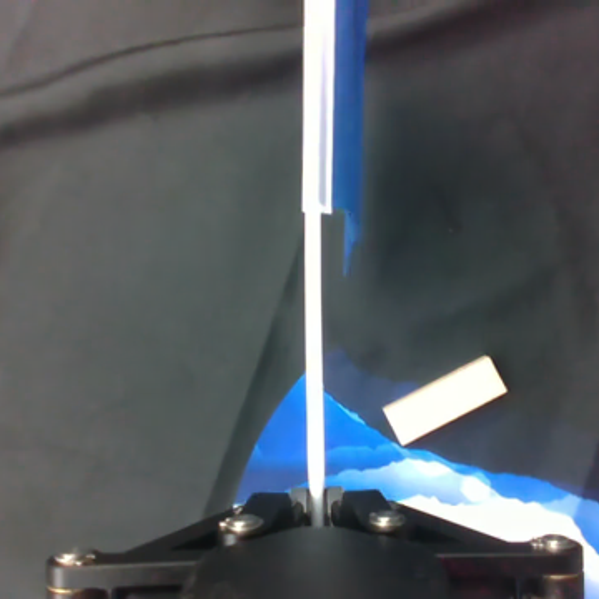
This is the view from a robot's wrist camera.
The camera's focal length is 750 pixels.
A gripper closing on the small wooden block needs an opening of about 2.6 cm.
Seen from the camera, the small wooden block lies at a depth of 46.9 cm.
The estimate for the length of the small wooden block is 7.3 cm.
